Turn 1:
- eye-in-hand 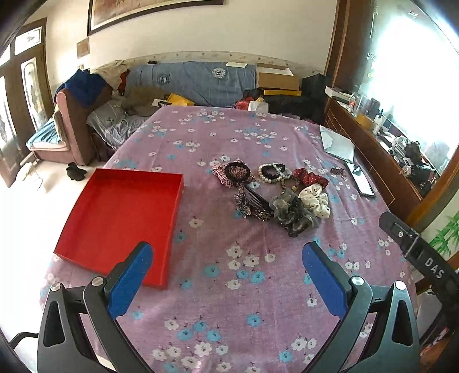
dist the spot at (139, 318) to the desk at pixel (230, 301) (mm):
145
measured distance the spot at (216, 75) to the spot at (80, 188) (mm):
1709
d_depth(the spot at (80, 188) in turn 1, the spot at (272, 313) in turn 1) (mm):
1066
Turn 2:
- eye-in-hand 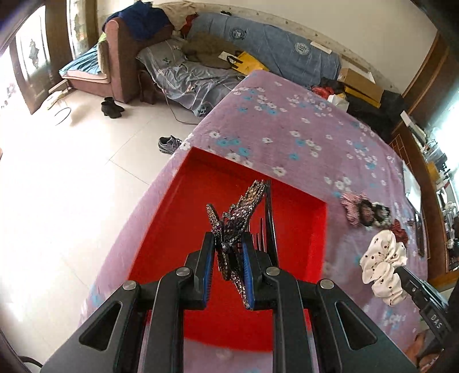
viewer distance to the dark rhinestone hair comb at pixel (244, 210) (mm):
116
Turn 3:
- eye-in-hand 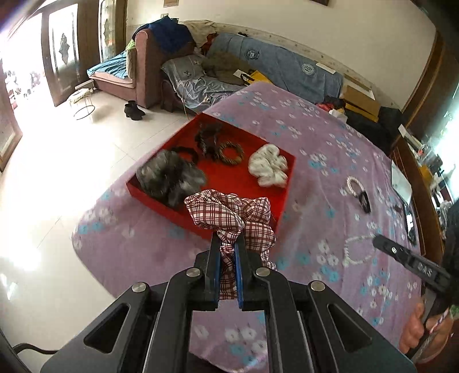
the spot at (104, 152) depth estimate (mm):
1250
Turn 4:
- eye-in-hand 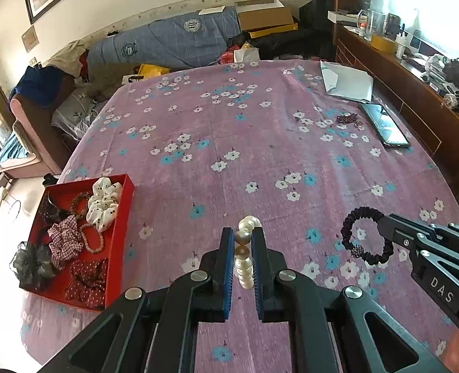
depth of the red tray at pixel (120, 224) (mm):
299
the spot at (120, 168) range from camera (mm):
403
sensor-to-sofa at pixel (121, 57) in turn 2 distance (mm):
921
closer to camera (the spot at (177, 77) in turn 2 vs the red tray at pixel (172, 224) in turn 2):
red tray at pixel (172, 224) in turn 2
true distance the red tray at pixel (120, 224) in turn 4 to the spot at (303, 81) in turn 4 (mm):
564
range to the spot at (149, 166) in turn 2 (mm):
1128
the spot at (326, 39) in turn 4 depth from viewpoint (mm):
1047
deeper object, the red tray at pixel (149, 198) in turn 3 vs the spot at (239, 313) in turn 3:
red tray at pixel (149, 198) in turn 3
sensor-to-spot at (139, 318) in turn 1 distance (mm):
193
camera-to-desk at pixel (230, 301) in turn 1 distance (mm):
235
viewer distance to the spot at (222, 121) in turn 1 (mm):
633
